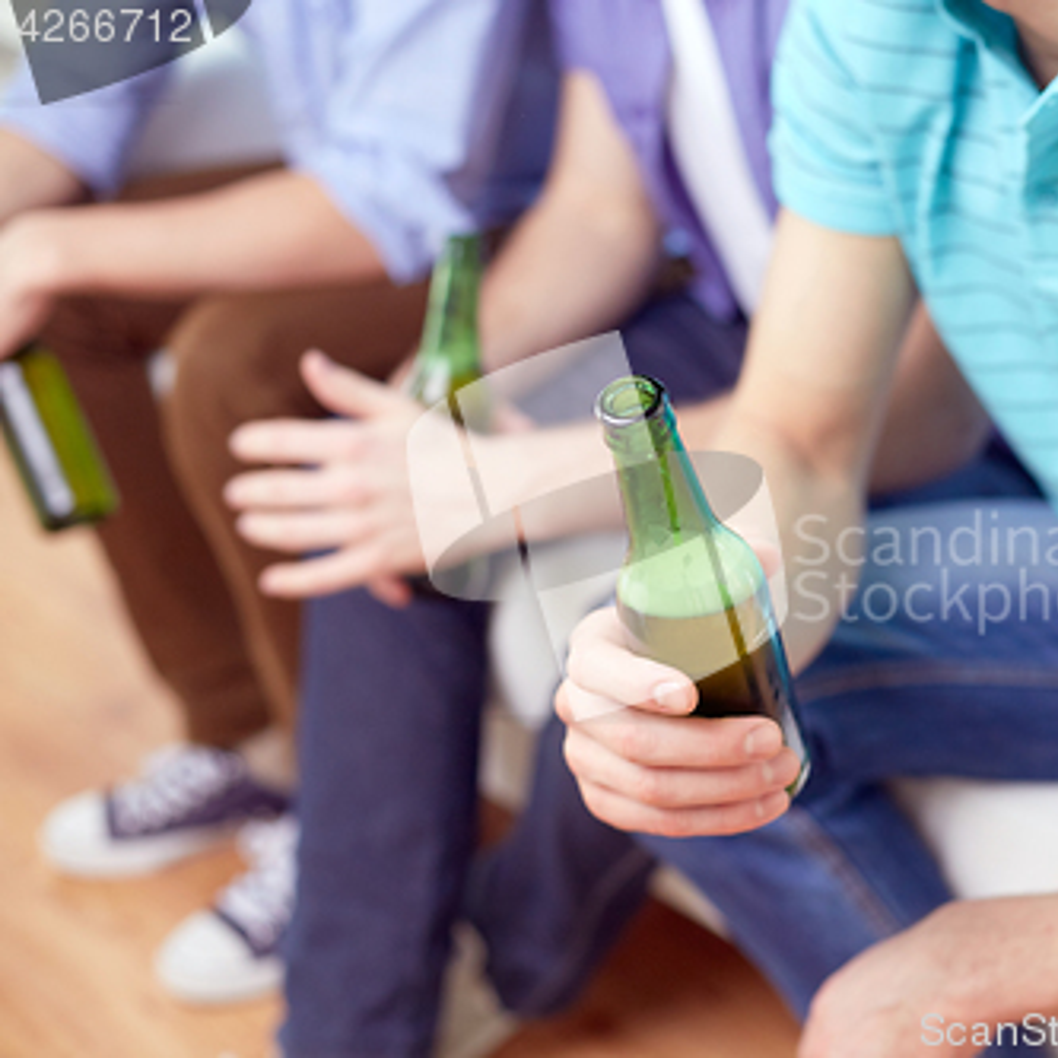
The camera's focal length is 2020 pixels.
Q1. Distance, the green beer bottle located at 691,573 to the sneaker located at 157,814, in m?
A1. around 1.010 metres

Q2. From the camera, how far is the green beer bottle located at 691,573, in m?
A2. around 0.928 metres

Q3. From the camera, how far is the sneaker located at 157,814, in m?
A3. around 1.769 metres

